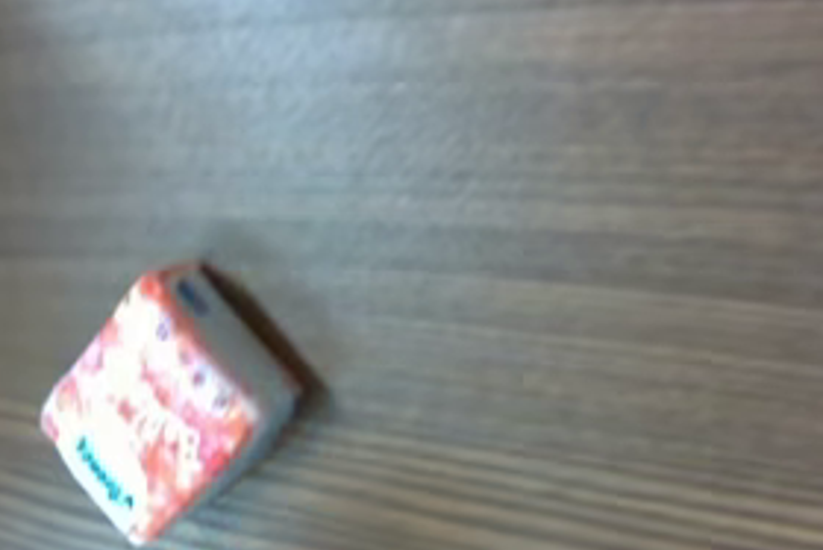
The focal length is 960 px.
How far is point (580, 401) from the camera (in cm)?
24.6
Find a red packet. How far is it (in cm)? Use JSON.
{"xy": [169, 407], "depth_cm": 27.9}
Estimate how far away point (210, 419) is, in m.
0.273
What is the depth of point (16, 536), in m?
0.363
